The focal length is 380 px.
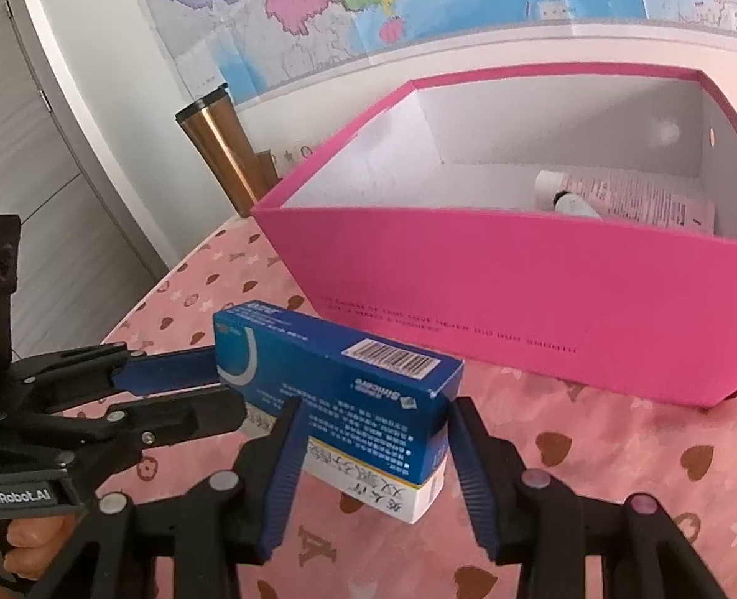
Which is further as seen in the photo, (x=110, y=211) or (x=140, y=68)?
(x=110, y=211)

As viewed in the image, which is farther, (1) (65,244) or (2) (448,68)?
(1) (65,244)

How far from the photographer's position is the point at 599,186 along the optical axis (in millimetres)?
236

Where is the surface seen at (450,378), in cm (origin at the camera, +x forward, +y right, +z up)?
(11.3, 2.5, -2.4)

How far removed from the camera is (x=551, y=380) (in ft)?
0.619

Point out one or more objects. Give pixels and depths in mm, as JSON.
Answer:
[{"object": "copper-coloured metal tumbler", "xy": [217, 151], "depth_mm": 474}, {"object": "medicine box", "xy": [341, 394], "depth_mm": 123}, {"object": "pink box", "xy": [546, 294], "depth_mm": 150}]

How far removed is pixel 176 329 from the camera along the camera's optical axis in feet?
1.226

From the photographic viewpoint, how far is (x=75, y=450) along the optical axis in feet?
0.310

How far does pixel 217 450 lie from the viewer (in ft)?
0.767

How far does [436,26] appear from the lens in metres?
0.324

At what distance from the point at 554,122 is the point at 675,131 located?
0.117 metres

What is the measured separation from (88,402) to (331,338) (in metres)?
0.132

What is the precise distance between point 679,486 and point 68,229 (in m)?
1.564

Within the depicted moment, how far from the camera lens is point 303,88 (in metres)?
0.486

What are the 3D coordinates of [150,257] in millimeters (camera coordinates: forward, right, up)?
(1315, -846, 170)

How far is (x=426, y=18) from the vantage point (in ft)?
1.057

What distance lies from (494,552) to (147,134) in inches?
45.65

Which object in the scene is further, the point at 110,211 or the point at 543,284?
the point at 110,211
